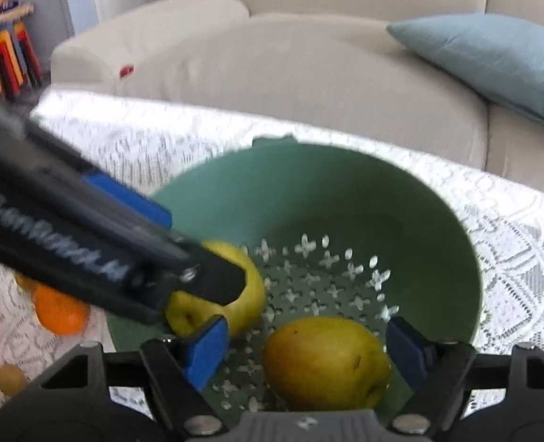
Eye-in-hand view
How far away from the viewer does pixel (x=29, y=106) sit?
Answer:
Around 76.8 inches.
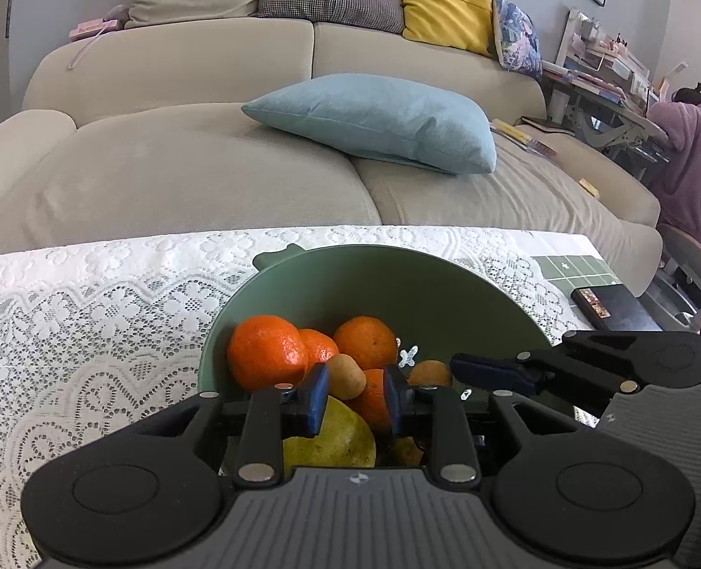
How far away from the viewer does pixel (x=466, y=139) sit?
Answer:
Around 20.0 inches.
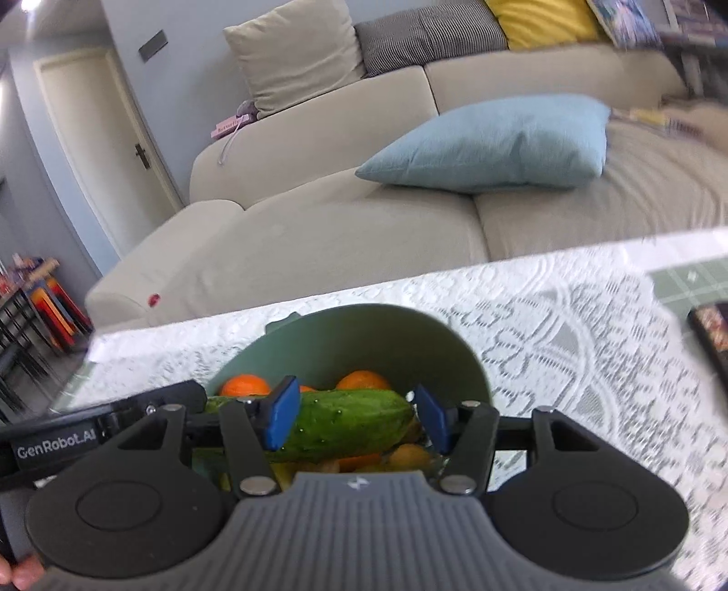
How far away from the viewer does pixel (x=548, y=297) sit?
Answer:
Around 11.8 inches.
